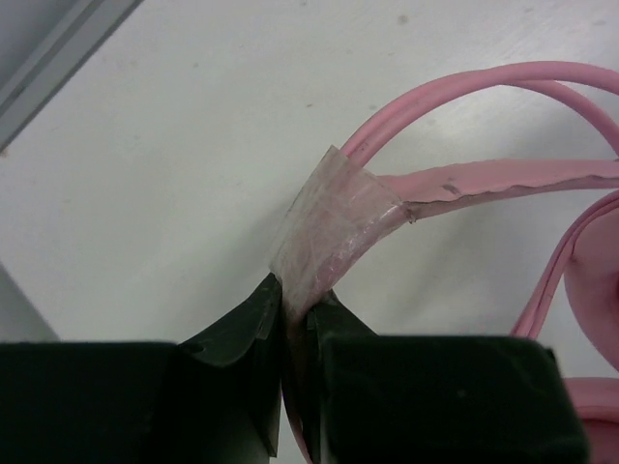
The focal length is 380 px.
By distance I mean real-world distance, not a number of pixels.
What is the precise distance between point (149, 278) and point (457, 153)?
1.047 feet

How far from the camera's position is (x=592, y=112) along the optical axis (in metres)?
0.284

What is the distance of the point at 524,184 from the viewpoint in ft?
0.367

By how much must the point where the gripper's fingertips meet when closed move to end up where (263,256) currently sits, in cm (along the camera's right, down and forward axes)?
(-4.0, 0.2, 21.0)

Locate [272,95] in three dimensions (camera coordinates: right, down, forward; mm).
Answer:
(-35, -125, 330)

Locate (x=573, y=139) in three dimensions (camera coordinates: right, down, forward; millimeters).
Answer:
(204, -76, 292)

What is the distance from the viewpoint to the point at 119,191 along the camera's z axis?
37.7 centimetres

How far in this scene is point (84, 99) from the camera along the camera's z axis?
0.365m

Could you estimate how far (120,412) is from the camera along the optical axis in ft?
0.101

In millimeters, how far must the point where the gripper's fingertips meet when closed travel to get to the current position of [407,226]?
202

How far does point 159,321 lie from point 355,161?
1.128 feet

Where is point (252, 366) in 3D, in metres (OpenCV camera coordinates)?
(-0.011, 0.024, 0.069)

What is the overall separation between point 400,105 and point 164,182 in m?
0.288

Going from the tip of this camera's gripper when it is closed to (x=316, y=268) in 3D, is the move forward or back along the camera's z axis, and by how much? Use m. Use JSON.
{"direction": "back", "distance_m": 0.040}

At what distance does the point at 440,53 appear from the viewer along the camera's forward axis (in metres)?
0.299

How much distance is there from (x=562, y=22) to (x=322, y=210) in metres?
0.288

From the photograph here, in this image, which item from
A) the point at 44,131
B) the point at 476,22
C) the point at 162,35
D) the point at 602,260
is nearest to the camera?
the point at 602,260

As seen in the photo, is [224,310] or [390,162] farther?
[224,310]

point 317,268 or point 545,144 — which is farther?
point 545,144

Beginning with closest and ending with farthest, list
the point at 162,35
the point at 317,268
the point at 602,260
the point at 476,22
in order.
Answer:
the point at 317,268 < the point at 602,260 < the point at 476,22 < the point at 162,35

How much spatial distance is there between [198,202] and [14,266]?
0.243 metres

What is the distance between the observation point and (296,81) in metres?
0.324

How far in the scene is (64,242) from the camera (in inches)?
15.78

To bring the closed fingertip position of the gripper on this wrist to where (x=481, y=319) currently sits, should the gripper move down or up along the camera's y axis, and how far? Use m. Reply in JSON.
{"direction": "down", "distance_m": 0.056}

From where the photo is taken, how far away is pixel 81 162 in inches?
14.94

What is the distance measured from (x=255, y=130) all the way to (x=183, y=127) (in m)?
0.071

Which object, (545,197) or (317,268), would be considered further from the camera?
(545,197)
